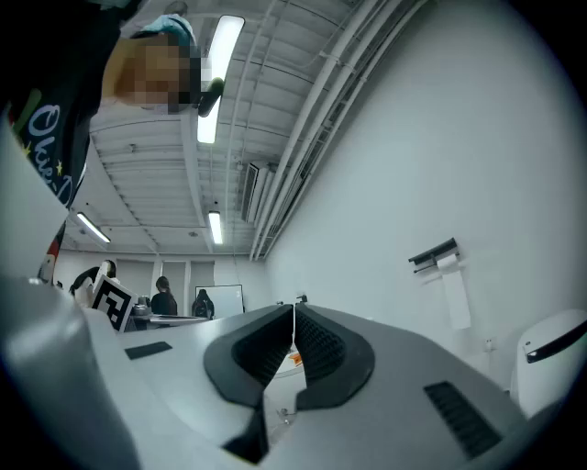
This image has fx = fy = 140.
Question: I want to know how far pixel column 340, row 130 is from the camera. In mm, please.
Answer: 1355

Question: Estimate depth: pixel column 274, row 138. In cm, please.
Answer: 161.6

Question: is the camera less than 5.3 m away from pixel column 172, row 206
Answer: yep

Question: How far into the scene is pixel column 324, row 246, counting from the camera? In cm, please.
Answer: 166.3

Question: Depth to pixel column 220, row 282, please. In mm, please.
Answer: 3610

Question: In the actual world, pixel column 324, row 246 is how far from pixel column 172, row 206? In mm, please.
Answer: 2817

